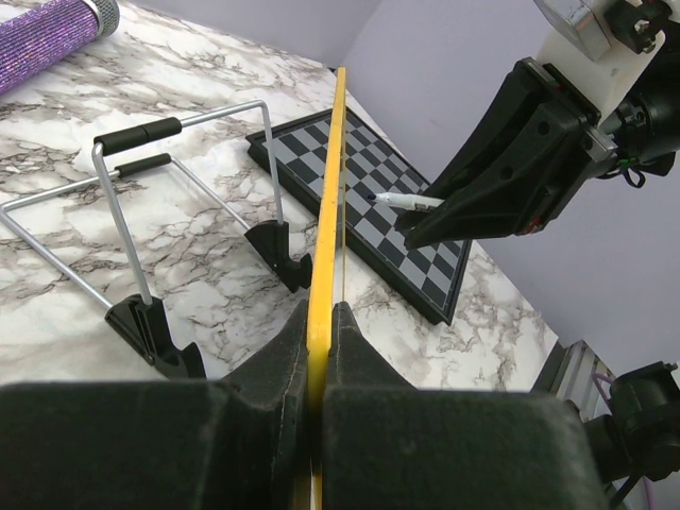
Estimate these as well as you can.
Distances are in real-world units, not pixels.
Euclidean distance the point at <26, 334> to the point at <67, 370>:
3.1 cm
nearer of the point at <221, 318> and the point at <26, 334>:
the point at <26, 334>
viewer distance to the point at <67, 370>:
23.6 cm
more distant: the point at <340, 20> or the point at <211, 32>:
the point at <340, 20>
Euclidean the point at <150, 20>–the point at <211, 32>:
11.4 cm
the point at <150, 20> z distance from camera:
54.8 cm
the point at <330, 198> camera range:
14.6 cm
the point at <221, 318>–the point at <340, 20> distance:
72.6 cm
